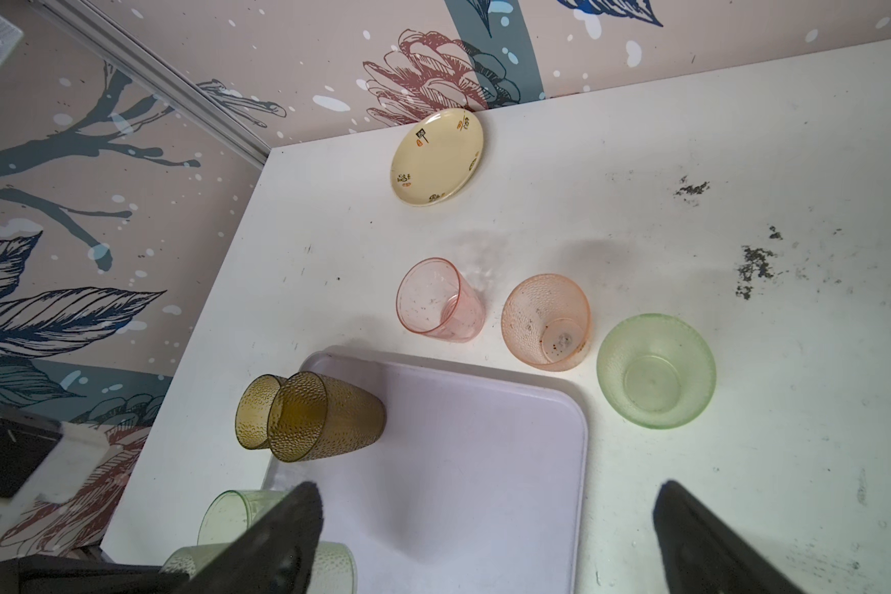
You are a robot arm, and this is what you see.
1. Tell me how wide the cream plate @ x=434, y=162 is. Report lengths in inches. Just the number.
5.9
2. How far into the scene is the tray @ x=451, y=505, counting from the camera, in inches? Just the number.
13.3
